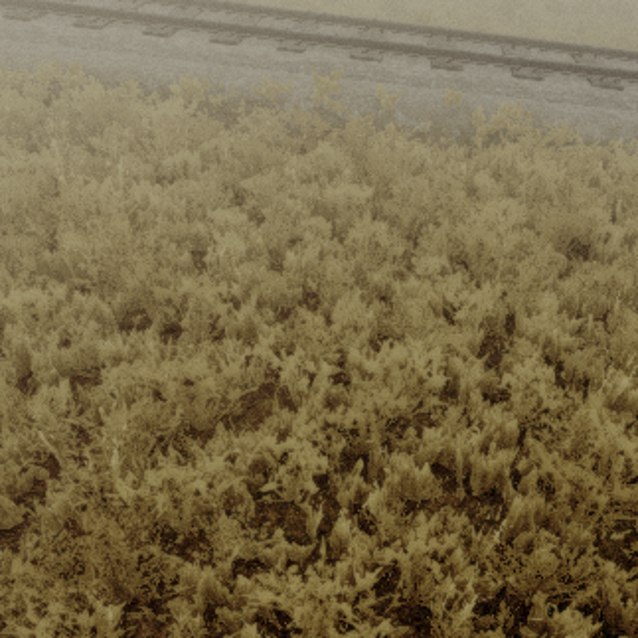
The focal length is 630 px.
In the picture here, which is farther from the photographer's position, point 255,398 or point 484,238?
point 484,238

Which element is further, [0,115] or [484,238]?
[0,115]

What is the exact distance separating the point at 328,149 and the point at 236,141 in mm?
1252

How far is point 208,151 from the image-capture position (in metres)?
8.56

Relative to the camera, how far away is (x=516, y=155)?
27.2 feet

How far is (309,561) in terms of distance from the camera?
402cm

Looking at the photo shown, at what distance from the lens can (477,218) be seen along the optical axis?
663cm

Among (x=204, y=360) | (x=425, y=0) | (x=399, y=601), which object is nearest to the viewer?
(x=399, y=601)

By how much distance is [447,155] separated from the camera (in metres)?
8.62

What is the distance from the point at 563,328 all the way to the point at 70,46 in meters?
9.00

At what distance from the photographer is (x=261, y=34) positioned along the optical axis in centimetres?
1114

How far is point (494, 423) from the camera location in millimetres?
4554

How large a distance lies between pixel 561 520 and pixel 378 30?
10669 mm

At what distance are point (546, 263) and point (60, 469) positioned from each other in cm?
462

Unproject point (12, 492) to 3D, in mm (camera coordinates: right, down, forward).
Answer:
(-1891, 1112, 4410)

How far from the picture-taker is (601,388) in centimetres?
480

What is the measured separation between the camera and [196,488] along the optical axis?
400 cm

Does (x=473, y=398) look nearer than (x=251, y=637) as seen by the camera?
No

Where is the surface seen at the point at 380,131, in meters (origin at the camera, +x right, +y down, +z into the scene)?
(0.96, -2.77, 9.38)

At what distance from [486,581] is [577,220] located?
459 centimetres

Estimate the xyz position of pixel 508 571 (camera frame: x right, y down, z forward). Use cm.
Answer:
(109, 144, 344)

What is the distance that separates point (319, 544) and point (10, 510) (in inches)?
73.7

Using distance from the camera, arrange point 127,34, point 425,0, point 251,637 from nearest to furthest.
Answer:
point 251,637 < point 127,34 < point 425,0
